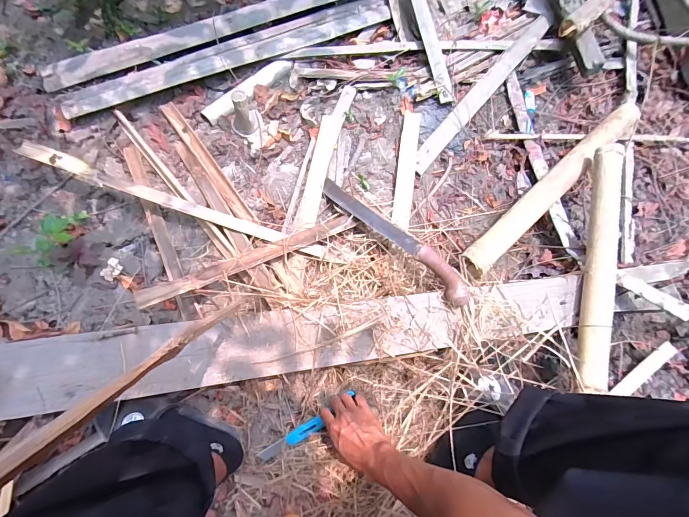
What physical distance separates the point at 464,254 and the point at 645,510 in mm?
441

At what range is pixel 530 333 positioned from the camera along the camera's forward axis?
0.648 meters

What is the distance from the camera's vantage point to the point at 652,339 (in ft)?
2.476

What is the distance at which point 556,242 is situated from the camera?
0.760 m

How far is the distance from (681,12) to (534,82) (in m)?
0.439

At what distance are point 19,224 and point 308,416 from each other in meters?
0.756

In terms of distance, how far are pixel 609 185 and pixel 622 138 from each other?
280 millimetres

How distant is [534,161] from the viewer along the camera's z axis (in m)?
0.852

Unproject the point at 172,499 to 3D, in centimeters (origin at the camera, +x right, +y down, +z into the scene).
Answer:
(-14.0, 19.7, 29.2)

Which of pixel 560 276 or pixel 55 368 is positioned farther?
pixel 560 276

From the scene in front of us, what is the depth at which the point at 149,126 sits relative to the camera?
2.861ft

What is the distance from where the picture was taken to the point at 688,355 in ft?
2.328

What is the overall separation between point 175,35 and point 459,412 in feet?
3.490

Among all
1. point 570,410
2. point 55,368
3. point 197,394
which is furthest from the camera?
point 197,394

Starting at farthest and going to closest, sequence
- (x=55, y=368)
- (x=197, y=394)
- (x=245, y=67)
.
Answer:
1. (x=245, y=67)
2. (x=197, y=394)
3. (x=55, y=368)

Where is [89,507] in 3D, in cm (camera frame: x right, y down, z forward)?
(-17.9, 17.5, 25.1)

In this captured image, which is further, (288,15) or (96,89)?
(288,15)

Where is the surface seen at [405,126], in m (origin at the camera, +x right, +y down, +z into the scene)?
(0.149, -0.324, 0.876)

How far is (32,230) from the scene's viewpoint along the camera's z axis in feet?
2.606

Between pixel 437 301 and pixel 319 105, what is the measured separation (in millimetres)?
582

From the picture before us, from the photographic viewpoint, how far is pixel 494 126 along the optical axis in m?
0.907

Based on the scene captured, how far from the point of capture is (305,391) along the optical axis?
2.185ft
